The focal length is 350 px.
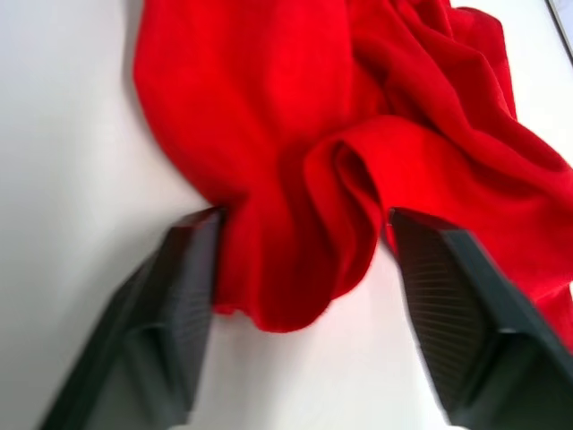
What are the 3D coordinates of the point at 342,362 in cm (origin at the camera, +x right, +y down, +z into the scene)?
(1.7, 4.7, 10.9)

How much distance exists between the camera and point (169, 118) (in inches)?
3.88

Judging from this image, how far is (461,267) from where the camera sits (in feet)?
0.213

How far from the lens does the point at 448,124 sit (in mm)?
134

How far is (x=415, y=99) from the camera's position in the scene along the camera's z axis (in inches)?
5.42

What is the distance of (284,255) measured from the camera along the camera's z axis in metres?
0.101

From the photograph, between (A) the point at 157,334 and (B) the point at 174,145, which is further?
(B) the point at 174,145

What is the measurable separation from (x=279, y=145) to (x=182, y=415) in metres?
0.076

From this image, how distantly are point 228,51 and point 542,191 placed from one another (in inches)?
5.14

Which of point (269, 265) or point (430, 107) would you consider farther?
point (430, 107)

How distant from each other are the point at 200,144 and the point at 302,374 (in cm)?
7.2

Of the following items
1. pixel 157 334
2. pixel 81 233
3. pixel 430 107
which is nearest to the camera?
pixel 157 334

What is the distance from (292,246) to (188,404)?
4.8 cm

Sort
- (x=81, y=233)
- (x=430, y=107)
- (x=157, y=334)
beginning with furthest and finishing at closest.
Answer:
(x=430, y=107) > (x=81, y=233) > (x=157, y=334)

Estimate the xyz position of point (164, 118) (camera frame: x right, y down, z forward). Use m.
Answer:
(-0.034, -0.026, 0.098)

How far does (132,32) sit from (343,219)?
0.082 meters

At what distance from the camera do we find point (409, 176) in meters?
0.125

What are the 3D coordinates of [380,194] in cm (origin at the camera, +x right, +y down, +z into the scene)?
(3.0, -0.5, 11.0)

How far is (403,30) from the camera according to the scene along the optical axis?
14.4 centimetres

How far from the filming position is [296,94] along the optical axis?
0.115m

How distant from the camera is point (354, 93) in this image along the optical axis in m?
0.137

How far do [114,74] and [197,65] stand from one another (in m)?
0.024

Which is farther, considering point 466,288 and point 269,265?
point 269,265
